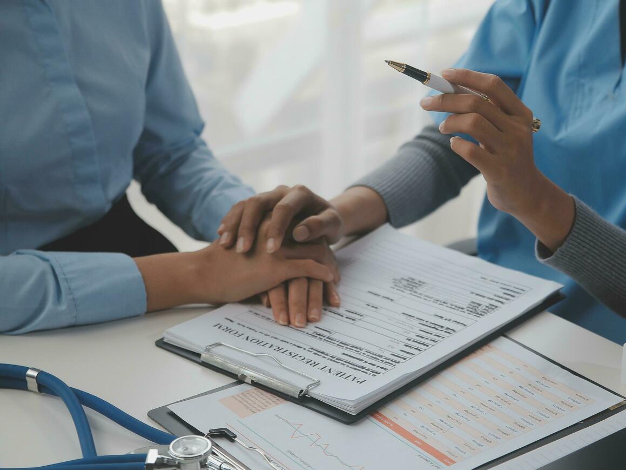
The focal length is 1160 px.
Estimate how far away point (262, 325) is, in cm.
105.6
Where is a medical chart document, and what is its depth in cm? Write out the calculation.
Pixel: (374, 321)
Edge pixels: (167, 340), (555, 283)
Size in the image = √((555 − 167)² + (340 − 283)²) = 392 px
Physical size ≈ 35.2 cm
Depth = focal length × physical size ÷ size in the image = 1160 × 35.2 ÷ 392 = 104.2 cm
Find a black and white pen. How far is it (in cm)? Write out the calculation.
Pixel: (442, 84)
Edge pixels: (386, 60), (539, 124)
Size in the image = √((539 − 386)² + (124 − 60)²) = 166 px
Physical size ≈ 13.9 cm
Depth = focal length × physical size ÷ size in the image = 1160 × 13.9 ÷ 166 = 97.1 cm
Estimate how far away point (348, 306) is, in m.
1.078
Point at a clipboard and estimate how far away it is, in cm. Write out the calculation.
Pixel: (329, 408)
Edge pixels: (155, 345), (561, 297)
Size in the image = √((561 − 155)² + (345 − 297)²) = 409 px
Physical size ≈ 33.4 cm
Depth = focal length × physical size ÷ size in the image = 1160 × 33.4 ÷ 409 = 94.7 cm
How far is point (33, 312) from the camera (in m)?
1.029
